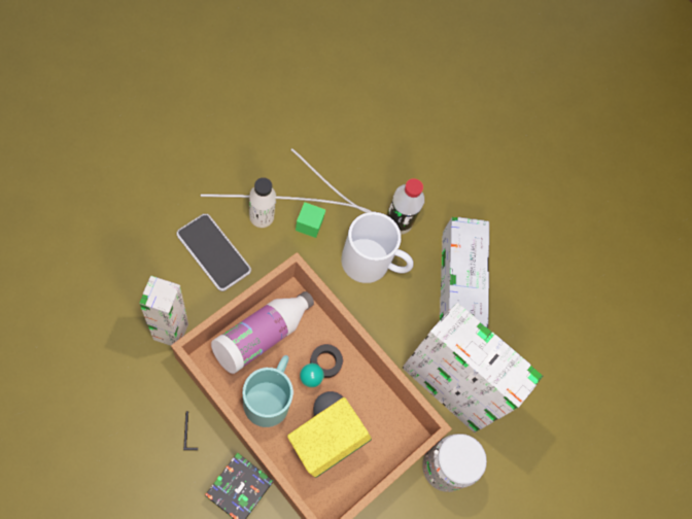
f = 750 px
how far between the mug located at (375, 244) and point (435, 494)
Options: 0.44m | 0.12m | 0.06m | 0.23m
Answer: 0.44m
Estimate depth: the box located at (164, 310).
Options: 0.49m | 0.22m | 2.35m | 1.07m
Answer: 1.07m
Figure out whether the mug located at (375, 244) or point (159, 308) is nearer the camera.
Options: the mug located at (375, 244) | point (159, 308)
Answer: point (159, 308)
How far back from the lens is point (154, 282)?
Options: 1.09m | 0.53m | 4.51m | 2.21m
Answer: 1.09m
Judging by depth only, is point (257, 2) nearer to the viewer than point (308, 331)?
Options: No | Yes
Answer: No
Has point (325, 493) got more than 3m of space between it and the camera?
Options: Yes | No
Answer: No
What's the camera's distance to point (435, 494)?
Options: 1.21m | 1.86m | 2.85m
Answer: 1.21m
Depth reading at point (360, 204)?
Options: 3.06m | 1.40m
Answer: 1.40m
